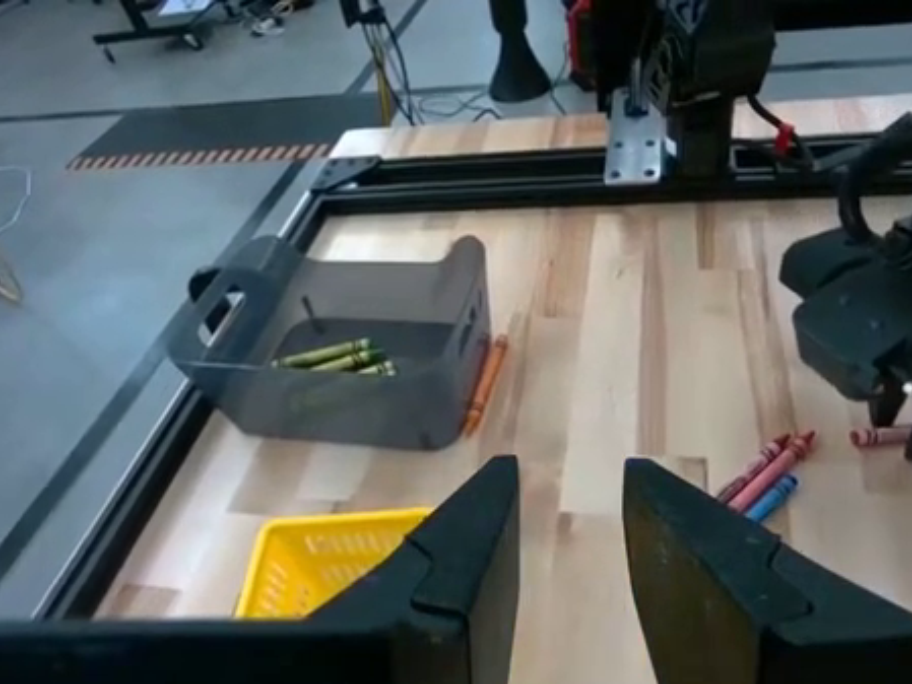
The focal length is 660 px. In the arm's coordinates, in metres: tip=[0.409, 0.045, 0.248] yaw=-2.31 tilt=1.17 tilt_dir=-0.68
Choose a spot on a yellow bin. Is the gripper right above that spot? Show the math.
Yellow bin: pixel (330, 563)
Going straight down, the gripper lands: below the image
Error right in the image: about -0.146 m
Error up in the image: about 0.126 m
Image right, in the arm's axes = (cos(yaw), sin(yaw)) = (cos(-2.31), sin(-2.31)) = (-0.674, -0.739)
Image up, in the arm's axes = (-sin(yaw), cos(yaw)) = (0.739, -0.674)
Move = error right * image right + error up * image up = -0.146 * (-0.674, -0.739) + 0.126 * (0.739, -0.674) = (0.192, 0.023) m
Goal = tip + move = (0.409, 0.045) + (0.192, 0.023) = (0.601, 0.068) m
Distance to move = sqrt(0.192^2 + 0.023^2) = 0.193 m
Lined up (within 0.02 m)? 0.193 >= 0.02, so no
